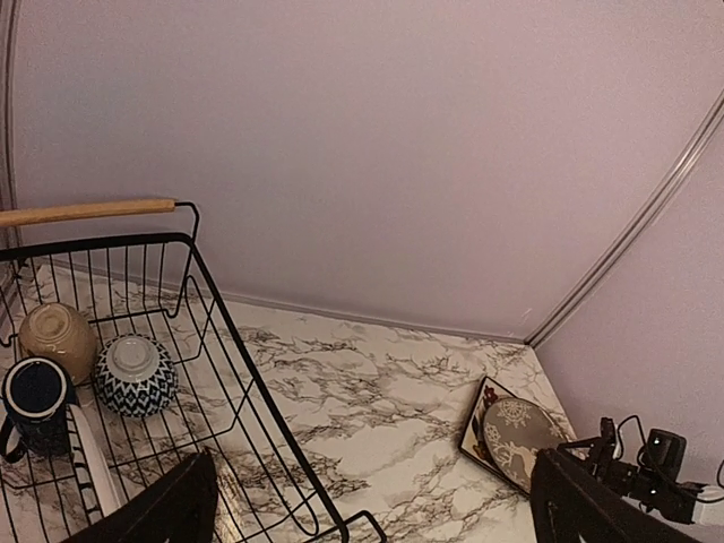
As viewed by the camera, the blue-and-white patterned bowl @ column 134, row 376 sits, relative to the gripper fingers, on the left.
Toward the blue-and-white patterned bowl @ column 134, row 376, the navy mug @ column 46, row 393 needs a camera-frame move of 5.0 centimetres to the right, 0.1 centimetres up and 10.1 centimetres forward.
